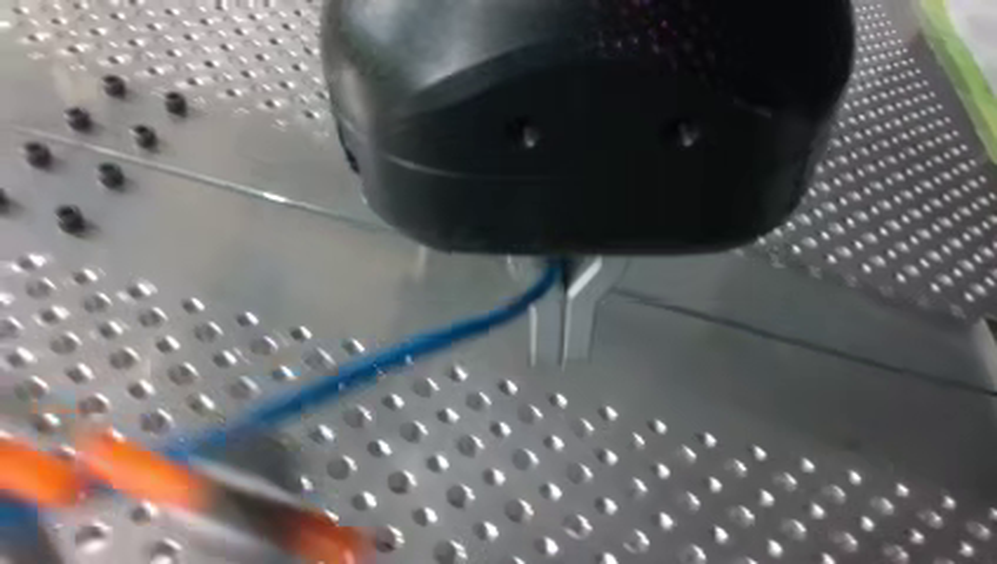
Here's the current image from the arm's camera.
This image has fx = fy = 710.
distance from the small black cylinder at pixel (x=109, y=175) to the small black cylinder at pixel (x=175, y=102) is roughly 0.059 m
